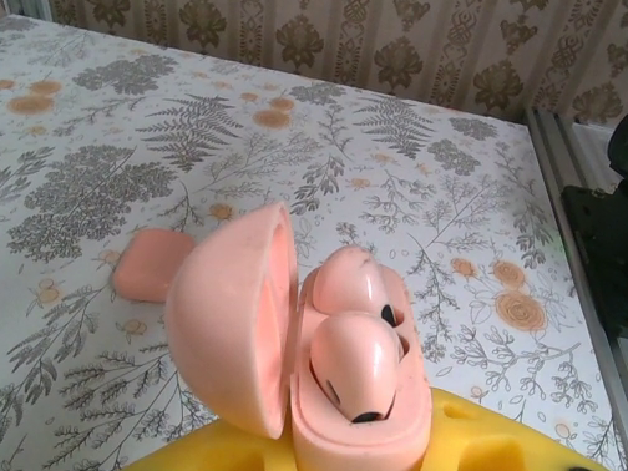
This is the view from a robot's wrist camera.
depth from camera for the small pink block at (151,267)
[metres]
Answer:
0.324 metres
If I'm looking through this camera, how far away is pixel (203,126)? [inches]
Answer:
20.1 inches
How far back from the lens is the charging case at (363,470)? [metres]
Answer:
0.062 metres
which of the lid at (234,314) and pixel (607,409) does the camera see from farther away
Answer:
pixel (607,409)
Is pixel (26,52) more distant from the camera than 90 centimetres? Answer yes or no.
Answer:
no
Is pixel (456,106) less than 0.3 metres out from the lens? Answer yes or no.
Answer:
no
